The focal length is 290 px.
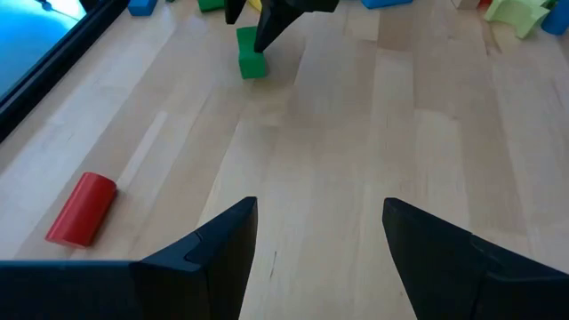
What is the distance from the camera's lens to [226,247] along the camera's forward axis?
0.07 metres

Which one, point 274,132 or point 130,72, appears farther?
point 130,72

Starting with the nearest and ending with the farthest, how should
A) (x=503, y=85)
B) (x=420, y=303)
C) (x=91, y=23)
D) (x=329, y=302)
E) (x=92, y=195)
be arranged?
(x=420, y=303) → (x=329, y=302) → (x=92, y=195) → (x=503, y=85) → (x=91, y=23)

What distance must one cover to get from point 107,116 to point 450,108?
15.05 inches

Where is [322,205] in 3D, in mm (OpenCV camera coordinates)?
(32, 38, 259)

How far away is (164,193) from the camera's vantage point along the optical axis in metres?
0.27

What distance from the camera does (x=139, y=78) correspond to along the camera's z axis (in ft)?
1.15

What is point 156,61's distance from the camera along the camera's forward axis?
0.37 meters

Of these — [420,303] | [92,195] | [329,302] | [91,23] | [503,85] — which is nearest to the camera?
[420,303]

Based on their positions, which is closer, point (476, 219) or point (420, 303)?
point (420, 303)

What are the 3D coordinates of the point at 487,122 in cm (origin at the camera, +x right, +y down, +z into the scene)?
(21.6, -4.4, 30.7)

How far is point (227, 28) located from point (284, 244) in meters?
0.31

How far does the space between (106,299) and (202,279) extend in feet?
0.08

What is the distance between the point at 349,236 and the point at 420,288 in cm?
16.6

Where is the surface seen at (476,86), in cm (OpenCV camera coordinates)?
(22.2, -9.0, 33.5)

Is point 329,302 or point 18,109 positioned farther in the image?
point 18,109

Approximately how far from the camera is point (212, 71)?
35.5 cm

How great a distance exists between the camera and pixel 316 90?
0.34 metres

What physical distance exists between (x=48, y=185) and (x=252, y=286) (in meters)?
0.22

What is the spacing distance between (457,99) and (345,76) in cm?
13.0

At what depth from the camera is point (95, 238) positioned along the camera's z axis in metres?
0.24

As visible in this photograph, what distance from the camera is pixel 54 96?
336 mm

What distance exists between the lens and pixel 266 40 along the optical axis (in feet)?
1.03
